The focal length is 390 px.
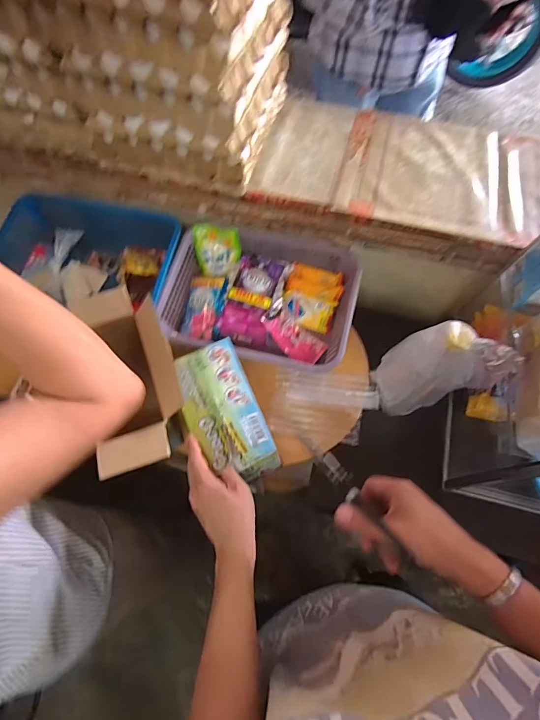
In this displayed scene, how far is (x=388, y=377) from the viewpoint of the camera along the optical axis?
644mm

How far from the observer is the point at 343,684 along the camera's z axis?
1.218 feet

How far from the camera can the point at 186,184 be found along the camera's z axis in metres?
0.733

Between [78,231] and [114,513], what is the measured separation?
0.786m

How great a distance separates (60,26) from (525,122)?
2.388 metres

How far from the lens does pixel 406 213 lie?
28.12 inches

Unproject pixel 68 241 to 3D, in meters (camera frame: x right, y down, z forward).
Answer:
(-0.430, -0.253, 0.828)

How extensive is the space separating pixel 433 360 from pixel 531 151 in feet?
1.859

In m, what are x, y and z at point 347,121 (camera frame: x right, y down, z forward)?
(0.168, -0.517, 0.844)

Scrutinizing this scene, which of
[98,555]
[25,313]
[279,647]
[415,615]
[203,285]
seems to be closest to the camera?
[25,313]

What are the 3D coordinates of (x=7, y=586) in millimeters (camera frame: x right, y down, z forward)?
(-299, 259, 444)

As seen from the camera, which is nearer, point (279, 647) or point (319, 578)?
point (279, 647)

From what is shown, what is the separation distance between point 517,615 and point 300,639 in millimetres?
232

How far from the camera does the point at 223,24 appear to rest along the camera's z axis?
492mm

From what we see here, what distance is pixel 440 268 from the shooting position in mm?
814

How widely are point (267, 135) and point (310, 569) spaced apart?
120.6 cm

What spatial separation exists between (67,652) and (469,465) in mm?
690

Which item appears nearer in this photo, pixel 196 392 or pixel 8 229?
pixel 196 392

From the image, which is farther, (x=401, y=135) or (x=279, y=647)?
(x=401, y=135)

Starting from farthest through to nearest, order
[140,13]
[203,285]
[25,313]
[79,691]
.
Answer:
[79,691], [203,285], [140,13], [25,313]

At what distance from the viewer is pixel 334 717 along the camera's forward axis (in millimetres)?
307

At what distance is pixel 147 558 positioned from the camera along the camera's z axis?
118.9 cm

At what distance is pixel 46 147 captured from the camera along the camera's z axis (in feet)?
2.554
